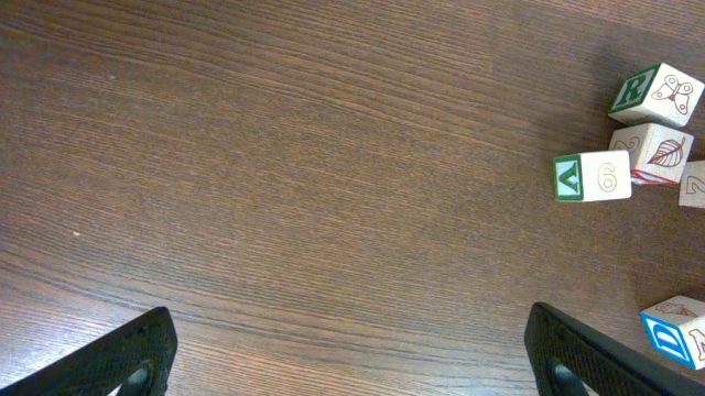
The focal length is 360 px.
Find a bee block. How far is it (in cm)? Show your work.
Location: (674, 319)
Opposite edges: (672, 298), (672, 358)
Span in the image = 358 - 298 = 60 px
Physical span: about 4.0 cm
Depth = focal length * physical span / span in the image = 360 * 4.0 / 60 = 24.0 cm
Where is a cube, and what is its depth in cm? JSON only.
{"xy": [659, 94], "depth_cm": 21.9}
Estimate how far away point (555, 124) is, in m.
0.249
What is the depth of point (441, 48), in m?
0.248
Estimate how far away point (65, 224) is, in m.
0.239
